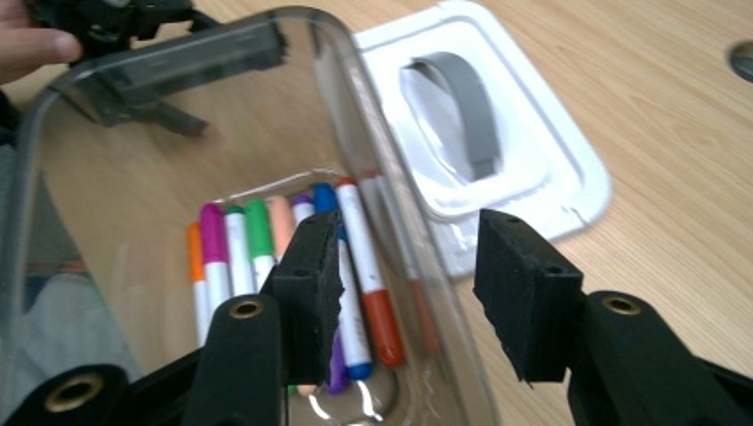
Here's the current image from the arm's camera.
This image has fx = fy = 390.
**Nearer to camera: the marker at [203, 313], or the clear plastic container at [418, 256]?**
The clear plastic container

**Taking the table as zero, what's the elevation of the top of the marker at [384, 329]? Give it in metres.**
0.019m

